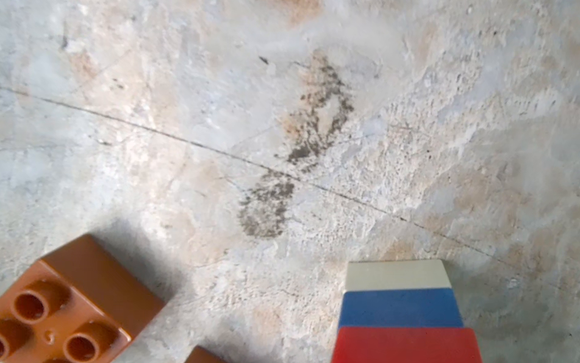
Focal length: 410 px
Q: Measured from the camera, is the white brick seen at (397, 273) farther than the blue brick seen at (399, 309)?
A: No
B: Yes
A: B
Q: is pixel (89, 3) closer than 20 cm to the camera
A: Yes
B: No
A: A
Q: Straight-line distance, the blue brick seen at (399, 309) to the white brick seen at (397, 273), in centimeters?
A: 2.1 cm
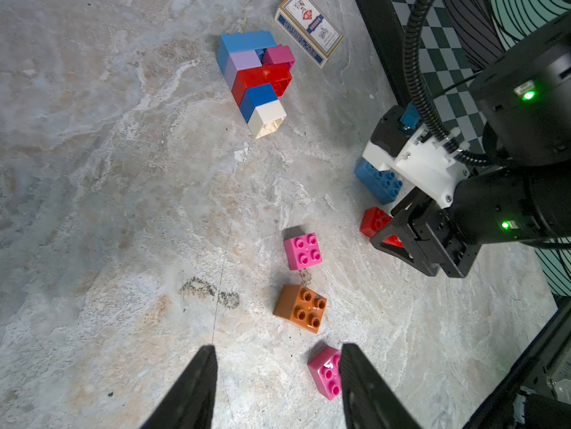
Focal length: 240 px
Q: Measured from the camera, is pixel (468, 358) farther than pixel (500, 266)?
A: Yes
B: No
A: B
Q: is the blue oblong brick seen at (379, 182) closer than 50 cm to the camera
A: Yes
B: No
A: A
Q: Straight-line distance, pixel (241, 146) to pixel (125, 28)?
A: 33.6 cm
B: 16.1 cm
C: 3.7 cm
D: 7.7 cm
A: B
